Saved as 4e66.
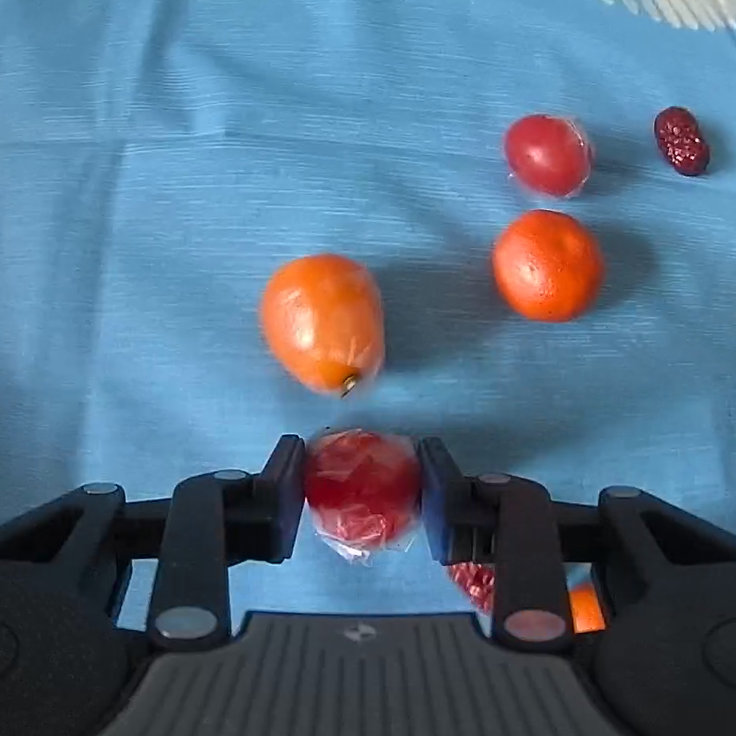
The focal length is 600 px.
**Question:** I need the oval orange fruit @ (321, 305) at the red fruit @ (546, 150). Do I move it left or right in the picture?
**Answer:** Right

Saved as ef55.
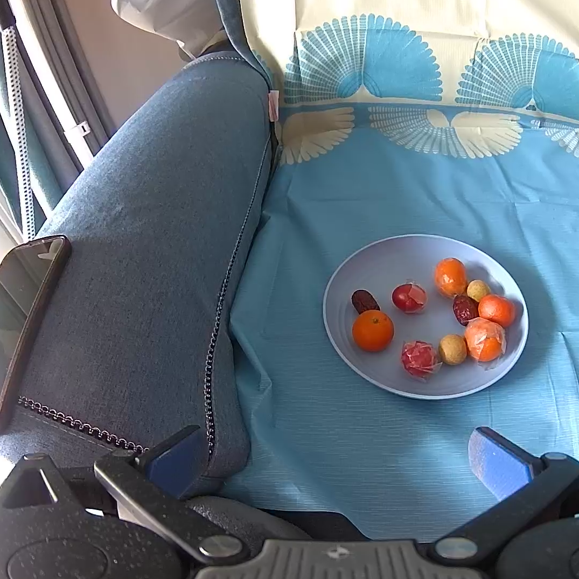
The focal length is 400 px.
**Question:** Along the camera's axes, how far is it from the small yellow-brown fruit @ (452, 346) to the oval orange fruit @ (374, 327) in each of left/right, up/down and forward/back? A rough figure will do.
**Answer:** 3 inches left, 1 inch up, 0 inches forward

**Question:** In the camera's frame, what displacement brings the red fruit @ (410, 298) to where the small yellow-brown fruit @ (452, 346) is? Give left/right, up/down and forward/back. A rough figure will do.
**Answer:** 1 inch right, 2 inches down, 1 inch back

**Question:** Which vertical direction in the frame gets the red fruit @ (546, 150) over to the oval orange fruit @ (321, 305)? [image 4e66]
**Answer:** Down

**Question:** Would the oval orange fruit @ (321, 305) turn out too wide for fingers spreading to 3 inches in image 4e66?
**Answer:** No

